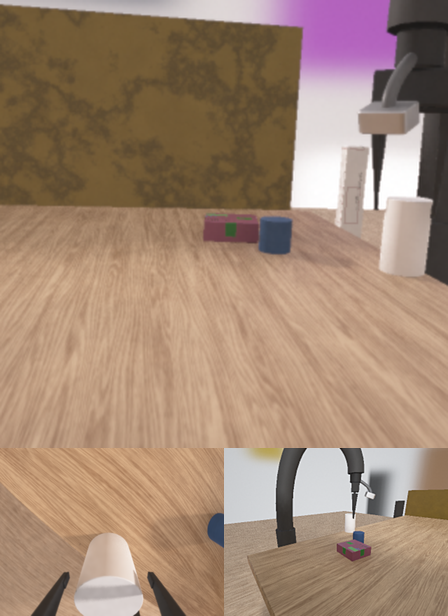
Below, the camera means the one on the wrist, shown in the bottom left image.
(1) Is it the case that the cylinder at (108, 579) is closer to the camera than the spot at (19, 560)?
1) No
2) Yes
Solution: 2
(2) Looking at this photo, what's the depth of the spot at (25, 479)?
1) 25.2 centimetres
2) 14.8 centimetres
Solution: 2
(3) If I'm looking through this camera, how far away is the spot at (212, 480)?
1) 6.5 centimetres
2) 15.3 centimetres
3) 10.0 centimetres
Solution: 2
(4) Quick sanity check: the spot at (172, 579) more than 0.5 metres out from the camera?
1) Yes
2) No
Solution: 2
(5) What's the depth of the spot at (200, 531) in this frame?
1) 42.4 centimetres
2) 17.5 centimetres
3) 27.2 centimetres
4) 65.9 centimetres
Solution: 2
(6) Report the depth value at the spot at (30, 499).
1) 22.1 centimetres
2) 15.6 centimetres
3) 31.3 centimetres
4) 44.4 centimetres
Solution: 2
